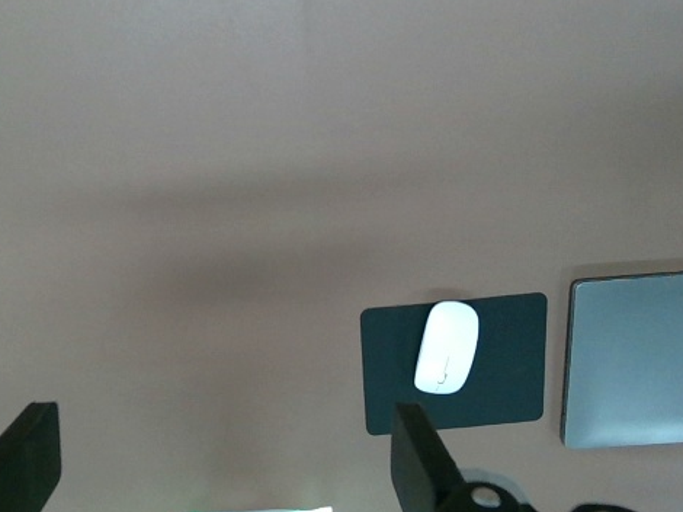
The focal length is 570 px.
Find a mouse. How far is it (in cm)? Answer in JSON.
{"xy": [446, 346], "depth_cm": 61.7}
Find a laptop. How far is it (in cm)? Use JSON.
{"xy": [641, 357], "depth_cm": 63.3}
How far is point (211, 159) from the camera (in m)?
0.57
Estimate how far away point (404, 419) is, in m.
0.14
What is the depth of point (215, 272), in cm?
60.6
